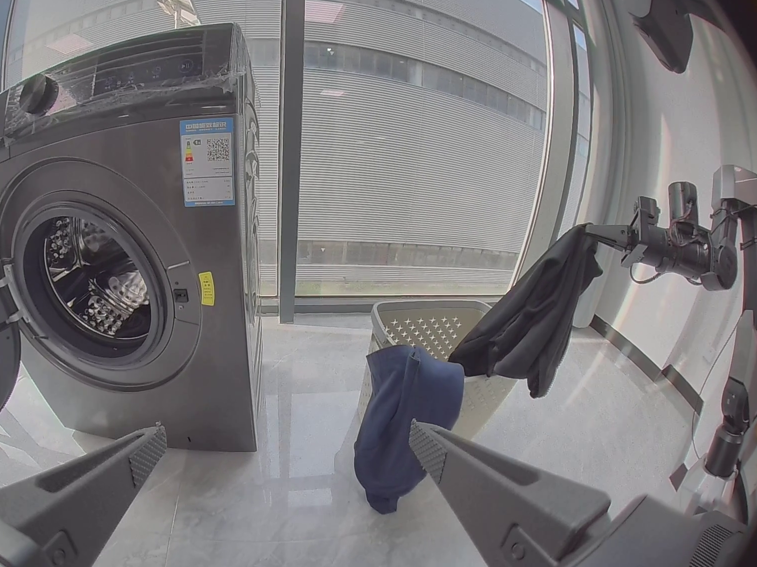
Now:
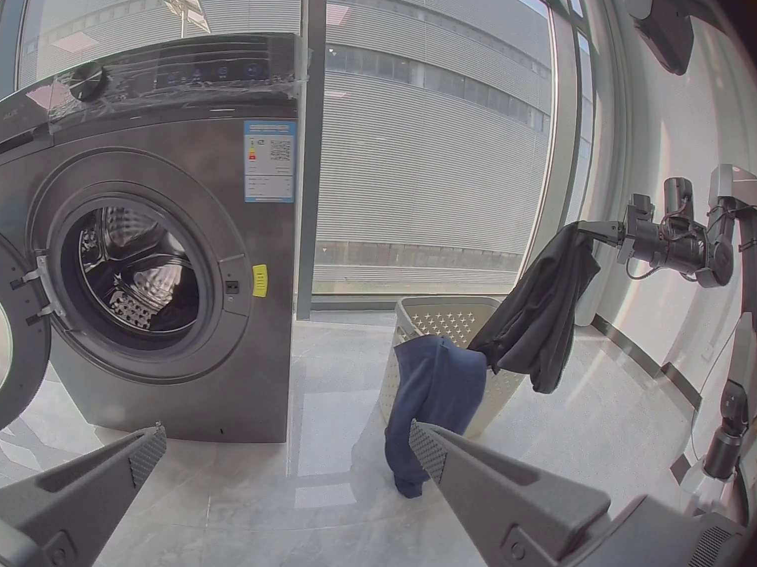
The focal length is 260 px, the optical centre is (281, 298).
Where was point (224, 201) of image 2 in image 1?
[164, 207]
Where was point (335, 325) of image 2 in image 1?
[320, 328]
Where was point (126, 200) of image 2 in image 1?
[74, 210]
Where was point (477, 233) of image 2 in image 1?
[470, 233]
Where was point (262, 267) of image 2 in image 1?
[208, 274]
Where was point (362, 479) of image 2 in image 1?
[334, 492]
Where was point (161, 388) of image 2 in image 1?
[126, 395]
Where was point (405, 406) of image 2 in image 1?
[374, 420]
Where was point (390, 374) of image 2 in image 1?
[366, 383]
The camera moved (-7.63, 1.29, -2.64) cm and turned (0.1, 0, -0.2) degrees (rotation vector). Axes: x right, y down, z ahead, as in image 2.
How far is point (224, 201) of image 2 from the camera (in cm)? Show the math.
Same point in image 1: (164, 207)
Lens distortion: too large to triangulate
Depth by eye ~ 34.7 cm
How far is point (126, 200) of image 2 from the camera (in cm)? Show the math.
Same point in image 1: (74, 210)
Lens distortion: too large to triangulate
Depth by eye ~ 34.1 cm
